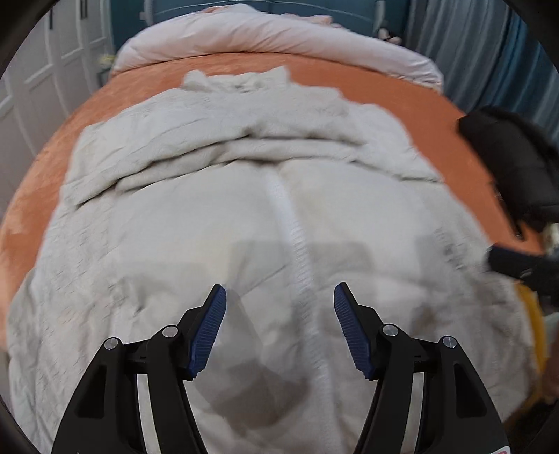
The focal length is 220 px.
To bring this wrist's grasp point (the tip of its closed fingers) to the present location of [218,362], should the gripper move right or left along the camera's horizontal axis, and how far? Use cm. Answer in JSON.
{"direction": "left", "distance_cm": 3.5}

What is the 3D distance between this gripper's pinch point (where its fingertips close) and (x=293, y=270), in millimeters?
16

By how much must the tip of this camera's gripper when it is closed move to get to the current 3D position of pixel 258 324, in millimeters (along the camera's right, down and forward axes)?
(-13, 18, -11)

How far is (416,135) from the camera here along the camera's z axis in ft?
1.13

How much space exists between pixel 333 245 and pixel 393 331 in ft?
0.27

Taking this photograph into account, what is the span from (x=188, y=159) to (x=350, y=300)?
172mm

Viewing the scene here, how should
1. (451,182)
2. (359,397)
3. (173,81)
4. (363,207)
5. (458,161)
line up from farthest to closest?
(173,81)
(458,161)
(451,182)
(363,207)
(359,397)

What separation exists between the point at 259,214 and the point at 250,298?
0.194ft

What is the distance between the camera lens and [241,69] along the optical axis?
0.49 metres

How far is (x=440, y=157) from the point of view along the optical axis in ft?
1.02

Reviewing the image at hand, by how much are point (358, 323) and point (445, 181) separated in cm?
32.8

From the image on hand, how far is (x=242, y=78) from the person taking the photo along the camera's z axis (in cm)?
31.7

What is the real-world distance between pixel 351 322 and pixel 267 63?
76.1cm

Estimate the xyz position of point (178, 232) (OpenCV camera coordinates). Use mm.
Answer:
(-73, -2, 143)

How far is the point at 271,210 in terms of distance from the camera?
6.17 inches

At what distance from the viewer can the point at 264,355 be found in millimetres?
110

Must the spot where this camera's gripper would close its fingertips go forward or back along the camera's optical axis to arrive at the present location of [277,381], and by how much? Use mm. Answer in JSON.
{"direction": "back", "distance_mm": 28}

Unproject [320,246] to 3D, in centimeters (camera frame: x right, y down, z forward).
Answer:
(2.7, 0.8, 14.3)

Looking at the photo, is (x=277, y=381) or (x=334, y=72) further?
(x=334, y=72)

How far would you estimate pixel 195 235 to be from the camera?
5.54 inches

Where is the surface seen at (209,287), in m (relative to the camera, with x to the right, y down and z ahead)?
(-0.044, 0.033, 0.126)

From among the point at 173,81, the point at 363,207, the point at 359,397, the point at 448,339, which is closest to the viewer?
the point at 448,339

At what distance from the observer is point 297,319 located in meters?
0.12

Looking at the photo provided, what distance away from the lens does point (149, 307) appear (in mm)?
121

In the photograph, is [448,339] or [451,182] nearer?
[448,339]

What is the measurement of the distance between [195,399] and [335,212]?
0.516ft

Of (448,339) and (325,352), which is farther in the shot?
(325,352)
